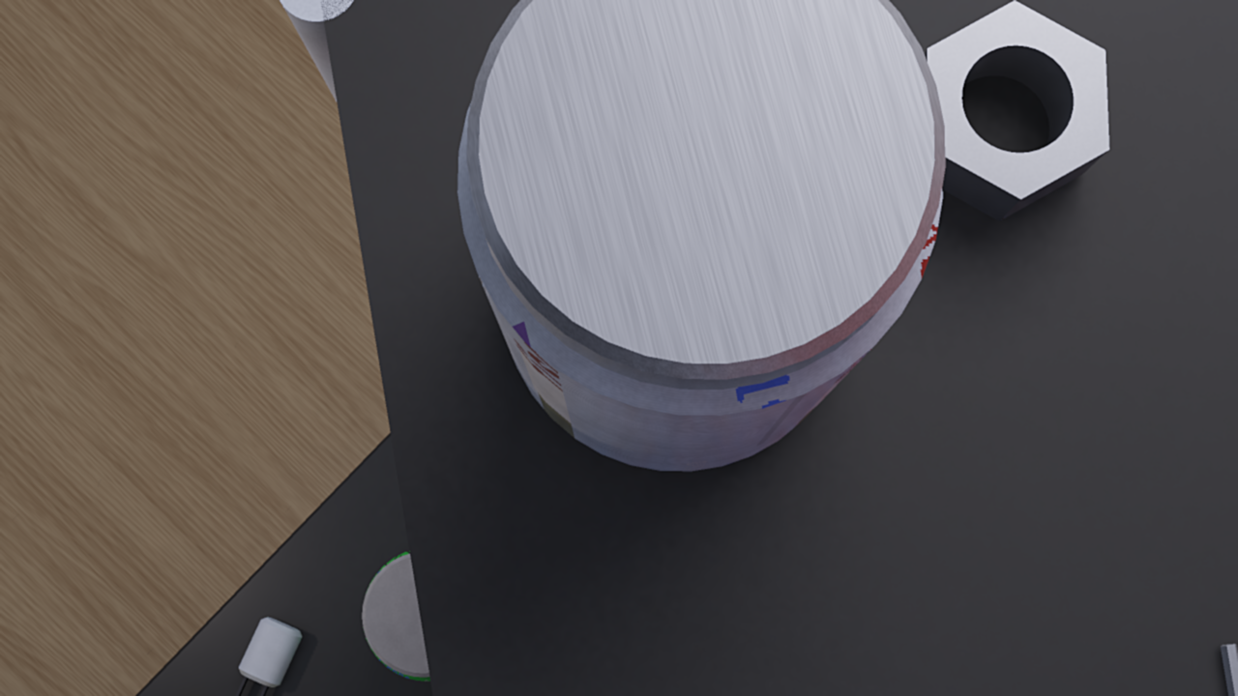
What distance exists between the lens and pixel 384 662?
0.825 metres

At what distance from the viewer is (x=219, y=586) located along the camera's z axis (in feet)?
5.160

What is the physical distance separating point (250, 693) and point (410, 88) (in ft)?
2.087

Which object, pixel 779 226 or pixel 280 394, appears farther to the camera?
pixel 280 394

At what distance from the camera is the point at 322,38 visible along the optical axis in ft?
1.262

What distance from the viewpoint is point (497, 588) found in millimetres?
353

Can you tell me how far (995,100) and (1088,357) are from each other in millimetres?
62

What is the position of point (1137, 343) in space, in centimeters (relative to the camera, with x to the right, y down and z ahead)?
(11.6, -0.1, 36.1)

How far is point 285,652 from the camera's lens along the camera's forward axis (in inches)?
36.04

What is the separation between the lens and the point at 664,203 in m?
0.236

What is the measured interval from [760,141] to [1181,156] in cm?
17.0

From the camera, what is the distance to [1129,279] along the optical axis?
0.364 m

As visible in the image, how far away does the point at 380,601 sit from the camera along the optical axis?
0.828 metres

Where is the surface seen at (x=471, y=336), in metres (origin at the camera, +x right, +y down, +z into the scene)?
(-0.033, -0.002, 0.362)

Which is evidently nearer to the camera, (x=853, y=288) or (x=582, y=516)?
(x=853, y=288)

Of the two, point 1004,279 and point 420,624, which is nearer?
point 1004,279

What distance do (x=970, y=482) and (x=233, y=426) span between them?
1323mm
